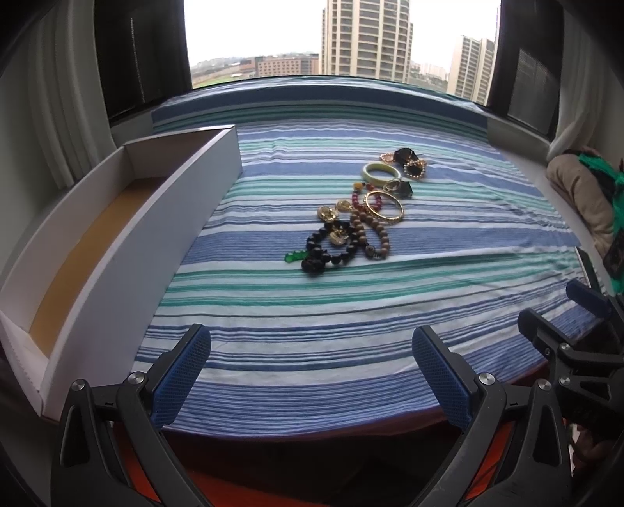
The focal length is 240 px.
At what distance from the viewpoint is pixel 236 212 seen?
0.35 metres

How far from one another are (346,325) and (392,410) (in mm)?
98

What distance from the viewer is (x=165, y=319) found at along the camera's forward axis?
0.763 feet

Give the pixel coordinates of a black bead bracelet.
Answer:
(327,253)

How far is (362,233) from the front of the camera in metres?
0.31

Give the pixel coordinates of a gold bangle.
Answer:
(384, 204)

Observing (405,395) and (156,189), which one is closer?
(405,395)

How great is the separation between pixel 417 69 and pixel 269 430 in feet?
3.56

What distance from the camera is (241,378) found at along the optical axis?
19.6 centimetres

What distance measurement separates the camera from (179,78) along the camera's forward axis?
0.58 meters

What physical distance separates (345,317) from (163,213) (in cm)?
23.1

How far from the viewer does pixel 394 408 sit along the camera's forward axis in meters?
0.17

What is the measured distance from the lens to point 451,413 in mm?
64

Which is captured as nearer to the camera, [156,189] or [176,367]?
[176,367]

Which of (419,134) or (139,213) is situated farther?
(419,134)

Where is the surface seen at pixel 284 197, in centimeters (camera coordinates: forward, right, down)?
(37.4, -4.0, -9.6)

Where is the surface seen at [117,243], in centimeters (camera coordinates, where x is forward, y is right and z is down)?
(17.5, -18.1, -1.4)

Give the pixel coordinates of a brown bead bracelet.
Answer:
(370, 233)

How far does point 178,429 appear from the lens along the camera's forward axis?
155mm

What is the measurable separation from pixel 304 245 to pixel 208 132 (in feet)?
0.90

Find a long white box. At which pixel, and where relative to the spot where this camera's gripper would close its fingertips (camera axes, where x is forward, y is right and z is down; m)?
[117,249], offset (0.040, -0.177, -0.043)

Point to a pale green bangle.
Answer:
[380,171]
